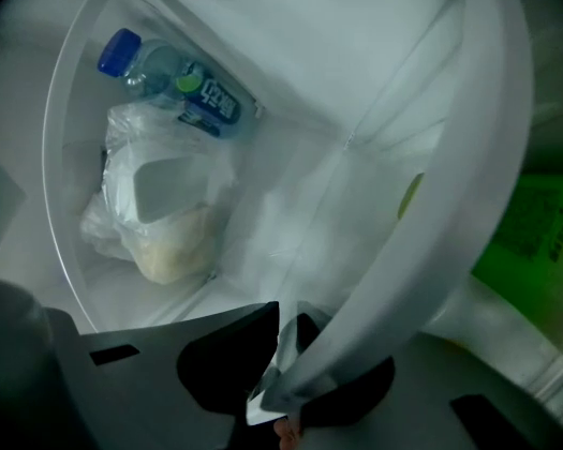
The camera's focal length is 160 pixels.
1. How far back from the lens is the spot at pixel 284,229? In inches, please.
12.5 inches.
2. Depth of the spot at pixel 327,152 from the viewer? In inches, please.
10.2 inches.
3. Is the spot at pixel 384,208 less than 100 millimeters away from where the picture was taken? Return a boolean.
False
